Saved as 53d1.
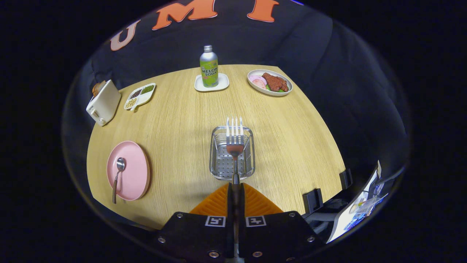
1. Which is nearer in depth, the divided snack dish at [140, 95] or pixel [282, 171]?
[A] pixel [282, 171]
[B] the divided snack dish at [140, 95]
A
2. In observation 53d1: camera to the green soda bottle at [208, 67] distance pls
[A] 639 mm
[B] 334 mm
B
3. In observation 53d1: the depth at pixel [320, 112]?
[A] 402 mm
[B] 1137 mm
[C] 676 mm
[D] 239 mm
C
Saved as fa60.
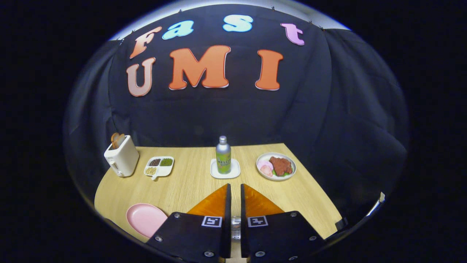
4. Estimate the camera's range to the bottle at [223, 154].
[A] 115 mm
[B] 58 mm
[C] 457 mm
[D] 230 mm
C
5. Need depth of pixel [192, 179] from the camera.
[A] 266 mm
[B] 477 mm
B
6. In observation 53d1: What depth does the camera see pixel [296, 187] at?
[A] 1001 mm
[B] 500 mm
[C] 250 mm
C
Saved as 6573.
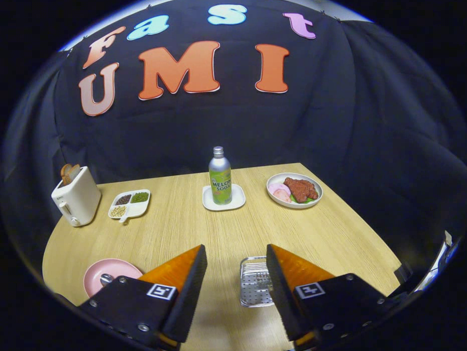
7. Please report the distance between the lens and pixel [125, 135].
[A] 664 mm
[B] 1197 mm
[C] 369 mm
A
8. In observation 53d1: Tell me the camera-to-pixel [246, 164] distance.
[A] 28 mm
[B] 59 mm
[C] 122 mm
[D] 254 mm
D
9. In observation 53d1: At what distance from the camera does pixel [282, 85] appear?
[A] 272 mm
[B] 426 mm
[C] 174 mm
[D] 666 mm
B
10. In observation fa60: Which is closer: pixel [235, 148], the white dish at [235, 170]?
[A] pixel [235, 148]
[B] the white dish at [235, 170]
B
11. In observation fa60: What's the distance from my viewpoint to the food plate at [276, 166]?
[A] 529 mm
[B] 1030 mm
A
